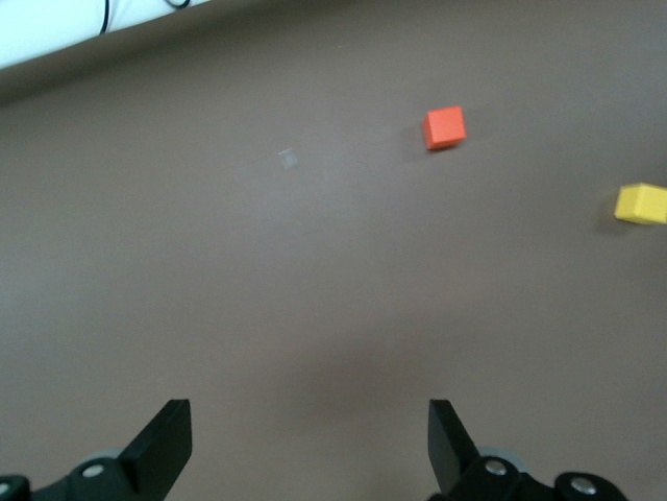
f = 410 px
Point to an orange cube. If something is missing from the image, reply 'skip'.
=> column 444, row 127
What's the distance from my viewpoint to the yellow cube? [cm] Reply in plain English. If something is missing from the image, reply 'skip'.
=> From the viewpoint of this photo, the yellow cube is 61.1 centimeters away.
